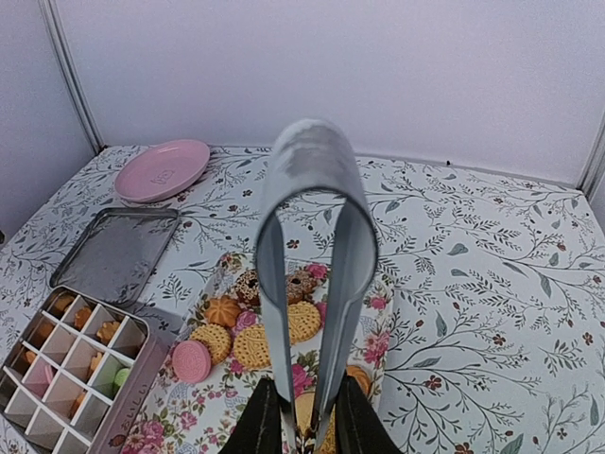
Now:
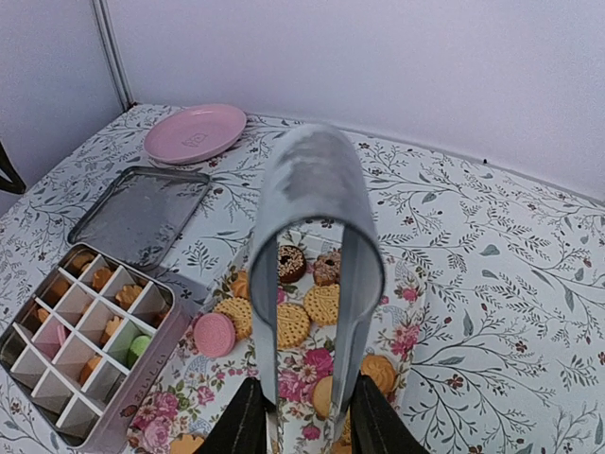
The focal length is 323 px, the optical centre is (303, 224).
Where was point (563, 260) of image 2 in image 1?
[536, 248]
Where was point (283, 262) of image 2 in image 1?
[251, 285]
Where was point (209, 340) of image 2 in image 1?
[187, 366]
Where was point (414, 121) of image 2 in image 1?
[372, 133]
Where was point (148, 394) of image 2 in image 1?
[134, 423]
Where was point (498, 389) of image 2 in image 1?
[479, 384]
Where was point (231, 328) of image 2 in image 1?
[206, 354]
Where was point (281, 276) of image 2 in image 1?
[250, 299]
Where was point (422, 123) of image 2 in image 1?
[380, 134]
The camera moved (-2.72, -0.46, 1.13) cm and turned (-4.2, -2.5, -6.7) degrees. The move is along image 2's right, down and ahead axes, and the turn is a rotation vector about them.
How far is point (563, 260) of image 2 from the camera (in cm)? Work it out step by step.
Same point in image 1: (536, 248)
Lens distortion: too large to triangulate
Estimated depth ≈ 34.5 cm
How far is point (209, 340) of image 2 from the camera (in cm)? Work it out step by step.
Same point in image 1: (187, 366)
Lens distortion: too large to triangulate
Estimated depth ≈ 28.7 cm
